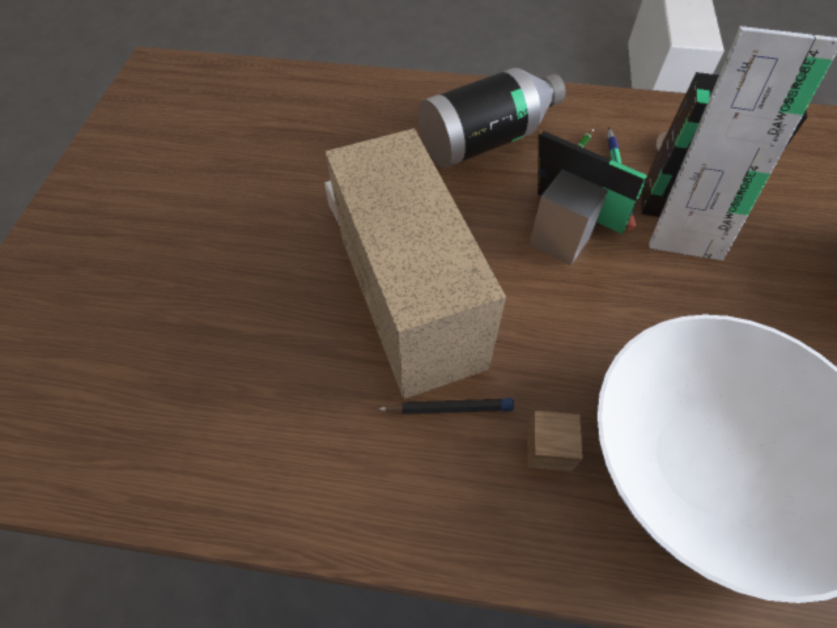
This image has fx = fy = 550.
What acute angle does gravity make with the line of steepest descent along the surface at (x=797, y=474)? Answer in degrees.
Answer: 57 degrees.
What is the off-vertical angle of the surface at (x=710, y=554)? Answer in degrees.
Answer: 48 degrees.
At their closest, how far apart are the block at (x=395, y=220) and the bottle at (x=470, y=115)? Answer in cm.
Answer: 6.0 centimeters.
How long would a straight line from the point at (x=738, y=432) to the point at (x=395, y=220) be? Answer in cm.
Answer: 30.1 centimeters.
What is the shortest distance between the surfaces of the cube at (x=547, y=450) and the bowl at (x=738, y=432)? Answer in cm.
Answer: 1.4 centimeters.
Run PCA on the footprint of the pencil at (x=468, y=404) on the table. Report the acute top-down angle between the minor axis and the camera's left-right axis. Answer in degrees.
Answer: 89 degrees.
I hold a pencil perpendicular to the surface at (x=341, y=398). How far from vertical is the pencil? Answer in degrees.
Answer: 0 degrees.
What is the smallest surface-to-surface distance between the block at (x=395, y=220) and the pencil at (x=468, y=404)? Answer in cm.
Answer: 0.5 centimeters.
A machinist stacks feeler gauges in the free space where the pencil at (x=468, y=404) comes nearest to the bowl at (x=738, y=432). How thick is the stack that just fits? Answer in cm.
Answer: 6.6 centimeters.
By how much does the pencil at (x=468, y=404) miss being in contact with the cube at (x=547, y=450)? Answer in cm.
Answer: 1.5 centimeters.
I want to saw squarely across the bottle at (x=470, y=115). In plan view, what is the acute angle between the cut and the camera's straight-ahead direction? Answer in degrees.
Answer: 28 degrees.
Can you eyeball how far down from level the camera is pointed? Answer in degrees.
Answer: 59 degrees.
